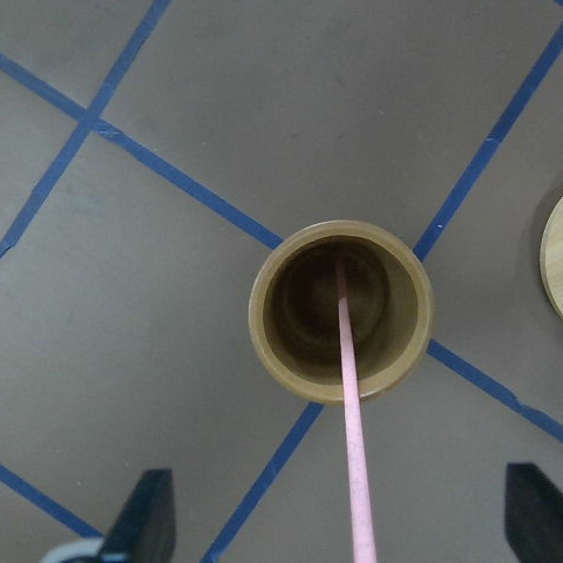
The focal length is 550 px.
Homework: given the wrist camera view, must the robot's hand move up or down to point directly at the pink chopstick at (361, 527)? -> Down
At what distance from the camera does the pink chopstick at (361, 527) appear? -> Around 0.171 meters
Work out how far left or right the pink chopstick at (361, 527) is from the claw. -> Right by 0.009 meters
